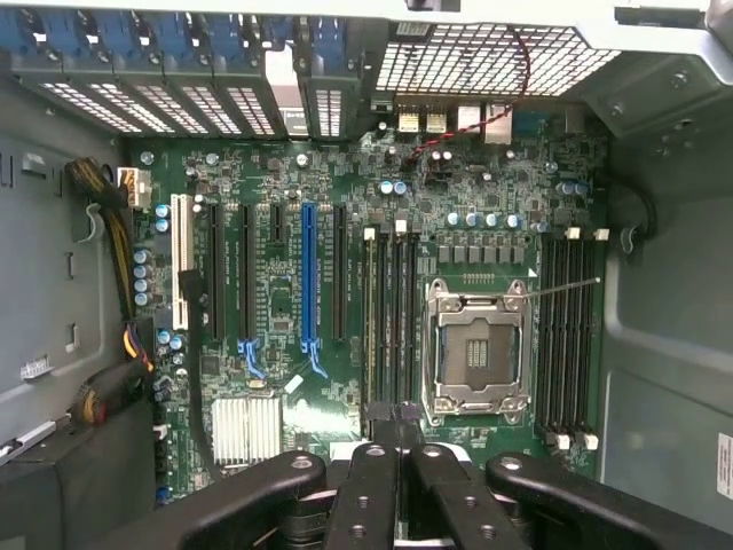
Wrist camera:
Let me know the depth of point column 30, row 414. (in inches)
approx. 8.1 inches
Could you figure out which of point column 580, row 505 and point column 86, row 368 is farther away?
point column 86, row 368
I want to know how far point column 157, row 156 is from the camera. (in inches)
approx. 11.5 inches
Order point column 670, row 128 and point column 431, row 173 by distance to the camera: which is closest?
point column 670, row 128
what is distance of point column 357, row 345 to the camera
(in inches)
approx. 12.1 inches
